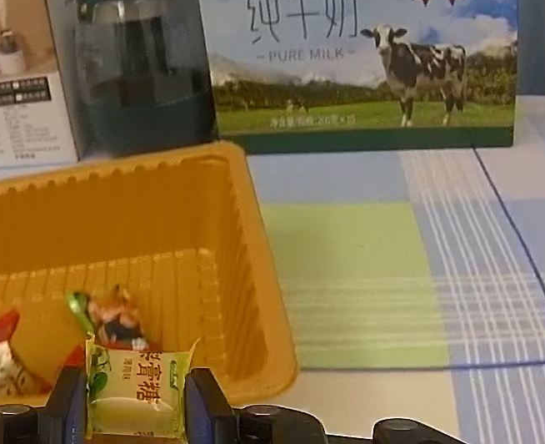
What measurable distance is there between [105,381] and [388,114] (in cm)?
45.2

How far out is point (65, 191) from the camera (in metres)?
0.403

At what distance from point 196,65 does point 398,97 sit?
0.182 meters

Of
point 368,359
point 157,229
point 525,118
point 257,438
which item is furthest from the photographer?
point 525,118

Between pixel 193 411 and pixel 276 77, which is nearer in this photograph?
pixel 193 411

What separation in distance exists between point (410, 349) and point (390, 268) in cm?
7.8

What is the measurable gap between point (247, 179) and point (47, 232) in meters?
0.147

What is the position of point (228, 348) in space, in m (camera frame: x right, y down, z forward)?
(-0.024, 0.071, 0.346)

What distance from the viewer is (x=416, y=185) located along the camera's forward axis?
50.3 cm

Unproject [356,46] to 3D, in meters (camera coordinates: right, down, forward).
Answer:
(0.075, -0.148, 0.516)

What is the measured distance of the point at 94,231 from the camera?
0.415 m

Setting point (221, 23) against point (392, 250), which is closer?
point (392, 250)

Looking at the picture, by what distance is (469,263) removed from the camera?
0.408m

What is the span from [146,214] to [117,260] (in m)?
0.040

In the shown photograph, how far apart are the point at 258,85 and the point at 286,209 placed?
0.123 metres

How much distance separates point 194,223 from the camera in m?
0.421

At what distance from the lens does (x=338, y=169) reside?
533 millimetres

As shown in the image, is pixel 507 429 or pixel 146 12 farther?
pixel 146 12

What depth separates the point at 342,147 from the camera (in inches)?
22.10

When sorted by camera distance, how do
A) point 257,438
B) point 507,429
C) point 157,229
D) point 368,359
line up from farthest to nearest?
point 157,229 → point 368,359 → point 507,429 → point 257,438

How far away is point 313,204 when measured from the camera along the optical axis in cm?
48.9

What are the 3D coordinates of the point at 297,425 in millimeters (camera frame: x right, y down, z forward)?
(5, 31, 93)

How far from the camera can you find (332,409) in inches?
12.35
